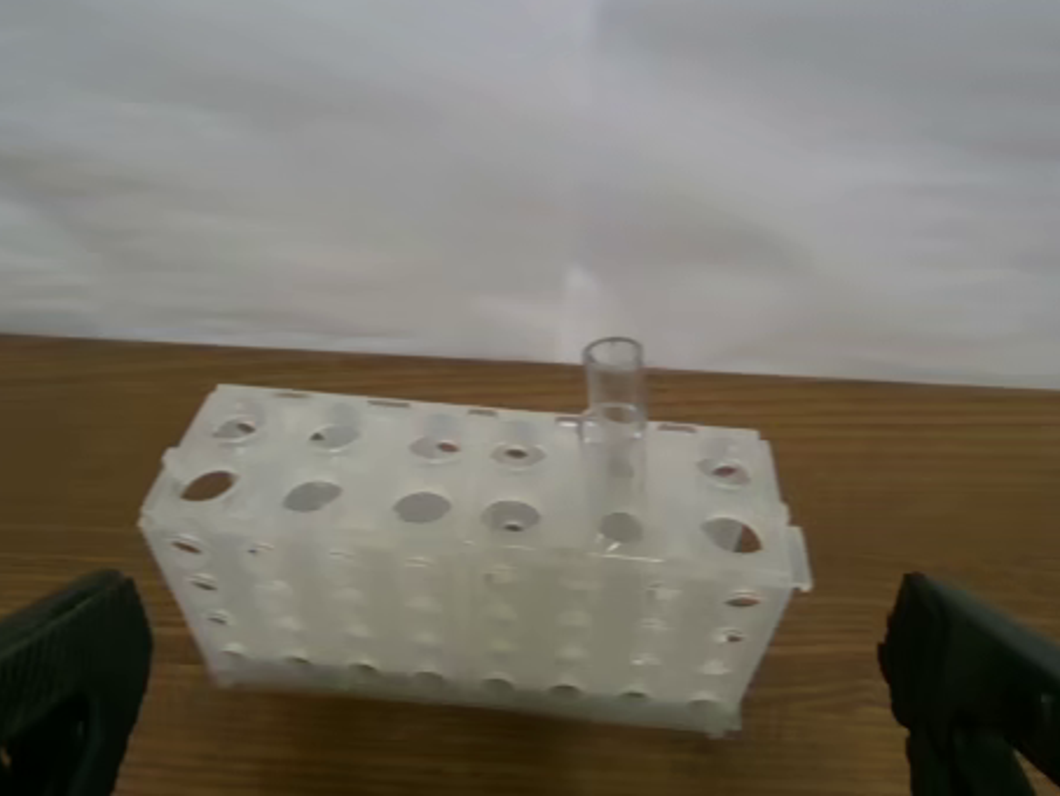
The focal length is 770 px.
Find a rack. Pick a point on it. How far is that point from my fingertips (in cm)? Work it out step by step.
Where the fingertips would meet: at (516, 617), depth ≈ 9.9 cm
Rack: at (480, 574), depth ≈ 21.8 cm
Forward = object depth - fingertip depth = 21.8 - 9.9 = 11.9 cm
Right of the fingertips ≈ -1.0 cm
Down from the fingertips ≈ 2.4 cm
Straight-line distance = √(forward² + right² + down²) = √(11.9² + (-1.0)² + 2.4²) = 12.2 cm
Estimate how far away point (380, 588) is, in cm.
22.7
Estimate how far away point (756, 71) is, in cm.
30.7
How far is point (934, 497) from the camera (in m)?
0.347
